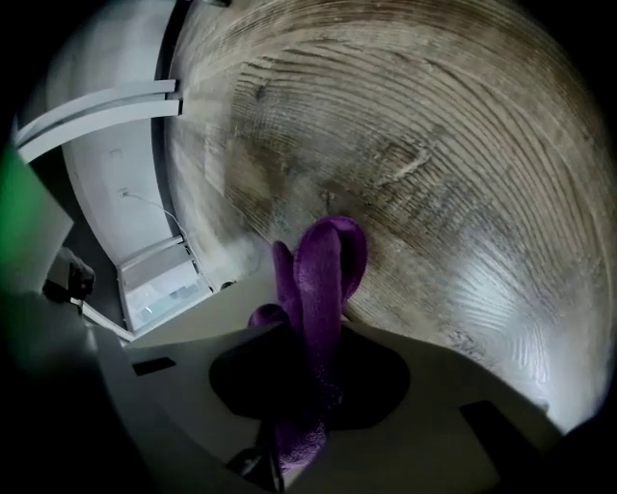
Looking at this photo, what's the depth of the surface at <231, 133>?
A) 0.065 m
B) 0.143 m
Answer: B) 0.143 m
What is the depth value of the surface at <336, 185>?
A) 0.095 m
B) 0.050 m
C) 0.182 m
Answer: A) 0.095 m
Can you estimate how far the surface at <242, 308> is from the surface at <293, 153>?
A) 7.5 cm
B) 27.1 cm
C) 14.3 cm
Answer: C) 14.3 cm
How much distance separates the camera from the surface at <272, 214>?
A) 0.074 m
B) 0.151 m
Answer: B) 0.151 m
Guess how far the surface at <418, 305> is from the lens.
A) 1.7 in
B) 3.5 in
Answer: B) 3.5 in
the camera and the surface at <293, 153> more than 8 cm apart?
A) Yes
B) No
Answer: A) Yes
